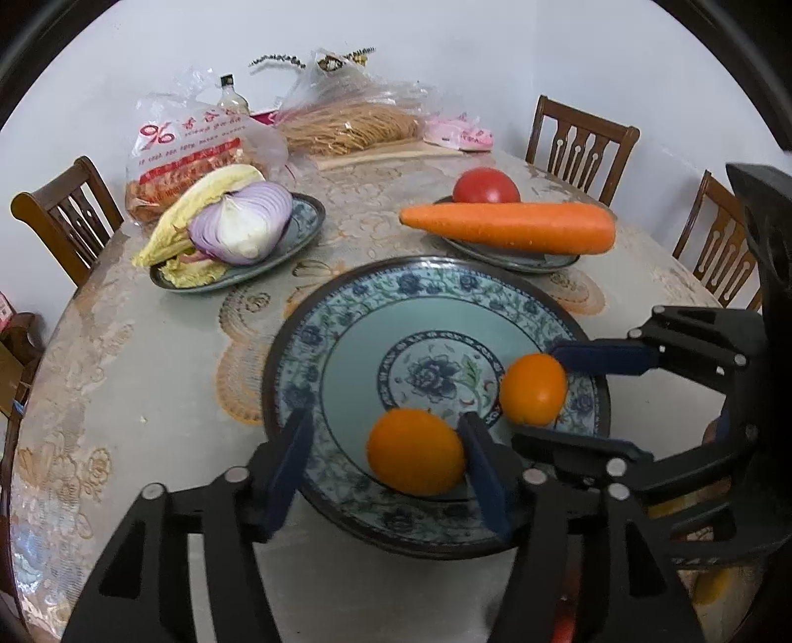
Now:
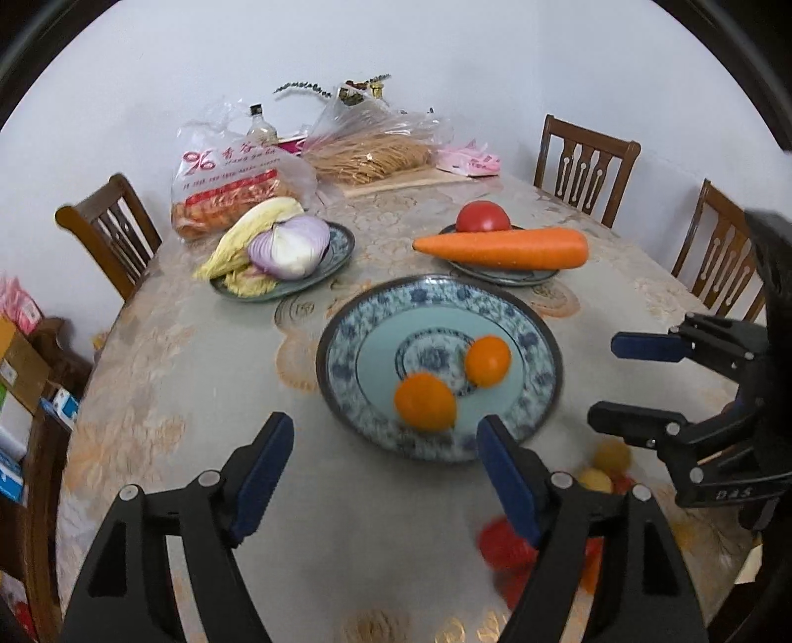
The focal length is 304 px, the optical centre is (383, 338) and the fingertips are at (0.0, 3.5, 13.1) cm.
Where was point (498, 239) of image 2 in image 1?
[509, 213]
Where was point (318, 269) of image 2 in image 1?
[276, 249]
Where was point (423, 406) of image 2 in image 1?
[416, 453]
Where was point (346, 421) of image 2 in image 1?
[305, 480]
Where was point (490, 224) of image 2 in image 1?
[496, 195]
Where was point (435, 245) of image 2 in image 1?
[429, 217]
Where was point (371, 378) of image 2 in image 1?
[342, 408]
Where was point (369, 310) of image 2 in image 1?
[340, 305]
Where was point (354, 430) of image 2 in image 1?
[316, 495]
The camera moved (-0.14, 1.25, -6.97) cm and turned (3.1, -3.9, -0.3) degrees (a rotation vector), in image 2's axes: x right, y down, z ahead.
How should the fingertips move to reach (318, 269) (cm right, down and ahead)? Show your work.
Same point in image 1: (276, 249)
Lens distortion: too large to triangulate
Depth by eye: about 30.8 cm
Right of the camera: about -6.9 cm
Down from the camera: about -7.2 cm
From the fingertips = (right, down, depth) - fingertips = (-6.9, -7.2, 30.8) - (0.0, 3.5, 13.1) = (-6.9, -10.7, 17.7) cm
If I closed now, would that point be between the fingertips? no
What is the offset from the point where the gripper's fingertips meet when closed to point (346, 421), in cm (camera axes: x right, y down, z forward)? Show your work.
Same point in image 1: (305, 480)
Lens distortion: too large to triangulate
Depth by eye: about 17.1 cm
Right of the camera = (x - centre x) * depth / focal length = (346 - 383) * 17.1 / 304 = -2.1 cm
Down from the camera = (y - centre y) * depth / focal length = (421 - 338) * 17.1 / 304 = 4.7 cm
From the fingertips = (right, down, depth) - fingertips = (-2.1, 4.7, 17.1) - (0.0, 3.5, 13.1) = (-2.1, 1.2, 4.0) cm
If I closed now, would that point be between the fingertips? no
